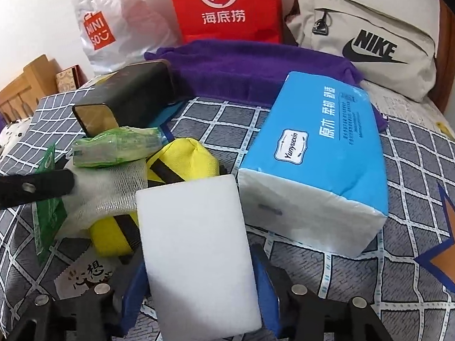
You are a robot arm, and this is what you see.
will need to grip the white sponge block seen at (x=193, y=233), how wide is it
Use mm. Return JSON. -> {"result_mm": 49}
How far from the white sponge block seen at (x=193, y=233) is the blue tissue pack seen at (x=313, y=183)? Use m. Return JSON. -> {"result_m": 0.062}
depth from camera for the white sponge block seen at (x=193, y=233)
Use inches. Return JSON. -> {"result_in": 3.9}
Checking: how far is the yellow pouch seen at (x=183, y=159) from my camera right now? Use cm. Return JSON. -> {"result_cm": 16.1}
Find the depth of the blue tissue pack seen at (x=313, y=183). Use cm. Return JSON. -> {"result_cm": 9.3}
